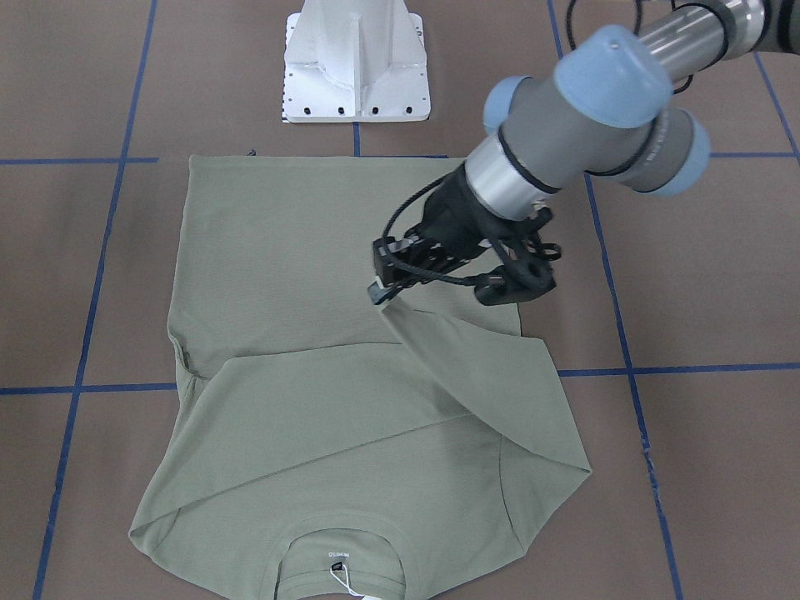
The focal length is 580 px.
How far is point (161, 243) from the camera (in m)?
0.914
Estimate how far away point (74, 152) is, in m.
0.975
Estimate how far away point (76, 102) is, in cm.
101.9
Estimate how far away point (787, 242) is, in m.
0.967
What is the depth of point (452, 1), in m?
1.175
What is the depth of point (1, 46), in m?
1.068
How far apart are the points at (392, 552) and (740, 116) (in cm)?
99.1
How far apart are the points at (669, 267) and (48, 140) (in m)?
1.061
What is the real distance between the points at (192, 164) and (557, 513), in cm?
78.5
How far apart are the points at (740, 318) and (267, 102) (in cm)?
87.4
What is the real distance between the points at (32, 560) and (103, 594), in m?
0.106
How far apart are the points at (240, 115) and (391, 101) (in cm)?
27.1
